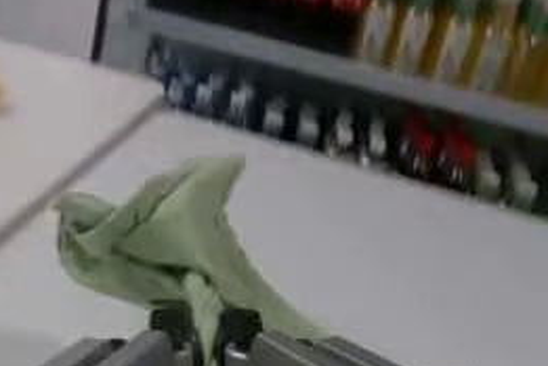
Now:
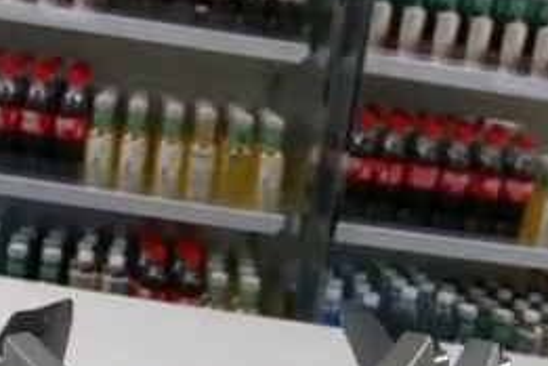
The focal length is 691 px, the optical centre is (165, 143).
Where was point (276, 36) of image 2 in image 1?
out of view
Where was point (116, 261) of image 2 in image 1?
[378, 146]
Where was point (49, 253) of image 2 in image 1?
[306, 128]
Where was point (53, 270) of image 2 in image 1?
[309, 145]
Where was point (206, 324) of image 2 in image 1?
out of view
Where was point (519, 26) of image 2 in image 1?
out of view
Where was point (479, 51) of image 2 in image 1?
out of view
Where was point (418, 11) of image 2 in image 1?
out of view
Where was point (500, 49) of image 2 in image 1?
out of view
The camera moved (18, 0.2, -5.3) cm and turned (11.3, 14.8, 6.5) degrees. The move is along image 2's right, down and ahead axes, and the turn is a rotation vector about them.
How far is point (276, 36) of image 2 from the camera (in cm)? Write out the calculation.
In image 1: out of view, so can't triangulate
Estimated depth: about 146.6 cm
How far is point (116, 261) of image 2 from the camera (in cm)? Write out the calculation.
In image 1: (378, 146)
Lens distortion: small
Without the rotation = (378, 146) rotated by (-11.3, -14.8, -6.5) degrees = (202, 268)
Parallax in x = 202 - 116 = 86 px
Pixels from centre = 202 - 165 = 37 px
Depth = (focal length * move right - pixels from centre * move ahead) / parallax = (691 * 18 - 37 * (-5.3)) / 86 = (12438 - (-196.1)) / 86 = 12634.1 / 86 = 146.9 cm
